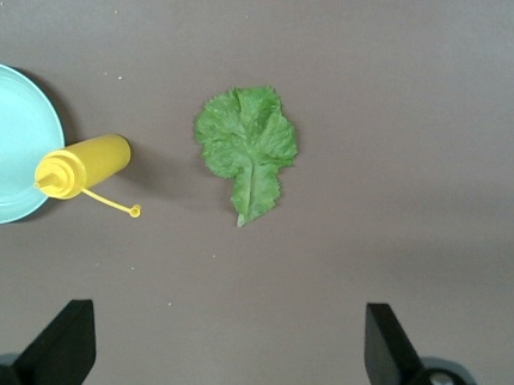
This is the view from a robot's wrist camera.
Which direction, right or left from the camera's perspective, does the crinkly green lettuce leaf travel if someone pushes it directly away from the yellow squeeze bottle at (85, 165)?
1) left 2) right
2) right
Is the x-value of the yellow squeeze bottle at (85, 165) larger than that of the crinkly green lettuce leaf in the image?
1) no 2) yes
1) no
